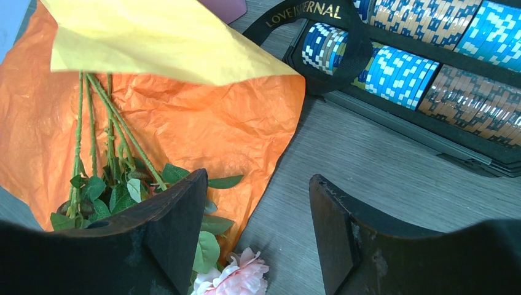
nearest to the jaws — the orange paper at column 217, row 128 or the long green stem at column 102, row 93? Answer: The orange paper
